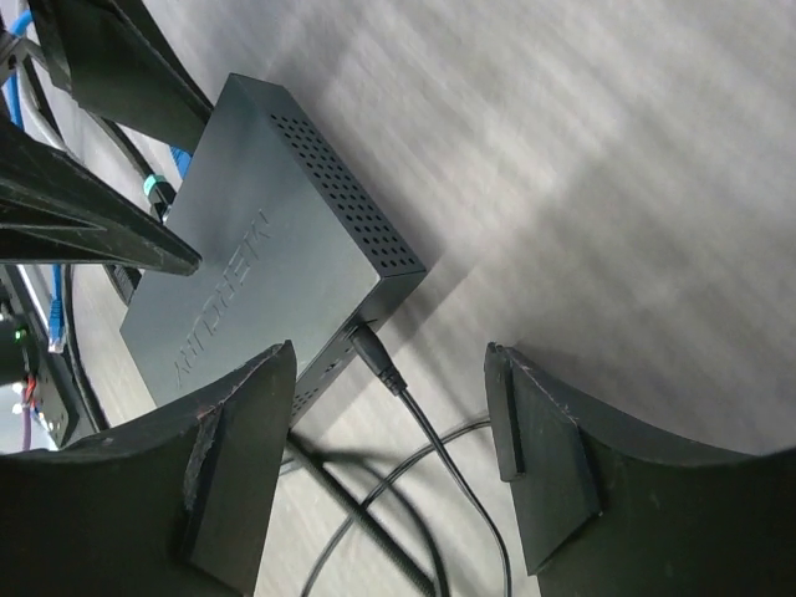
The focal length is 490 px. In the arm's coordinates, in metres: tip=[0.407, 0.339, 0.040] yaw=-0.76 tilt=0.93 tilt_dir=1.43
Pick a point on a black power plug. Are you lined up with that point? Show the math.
Black power plug: at (377, 355)
Where the gripper would land if lowered straight down: (433, 341)
Gap right in the picture ≈ -0.012 m
Gap up in the picture ≈ -0.003 m
Picture right, in the arm's axes = (cos(yaw), sin(yaw)) = (cos(-0.76), sin(-0.76)) = (0.725, -0.689)
Picture up, in the arm's axes = (-sin(yaw), cos(yaw)) = (0.689, 0.725)
Move = gap right × picture right + gap up × picture up = -0.012 × (0.725, -0.689) + (-0.003) × (0.689, 0.725) = (-0.011, 0.006) m
Target = tip + move = (0.407, 0.339) + (-0.011, 0.006) = (0.396, 0.345) m
Length of the move = √((-0.011)² + 0.006²) = 0.013 m
Lined up (within 0.02 m)? 0.013 < 0.02, so yes
